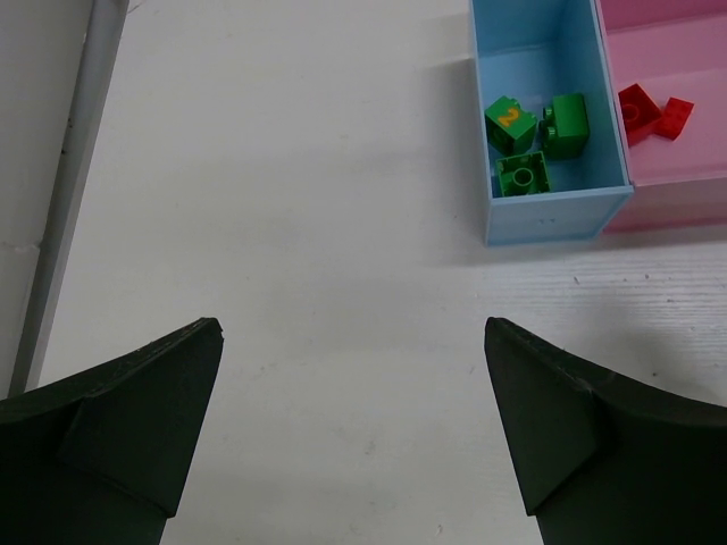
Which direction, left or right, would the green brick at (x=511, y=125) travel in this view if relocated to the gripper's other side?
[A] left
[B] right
A
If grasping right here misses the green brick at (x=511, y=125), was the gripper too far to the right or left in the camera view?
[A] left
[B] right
A
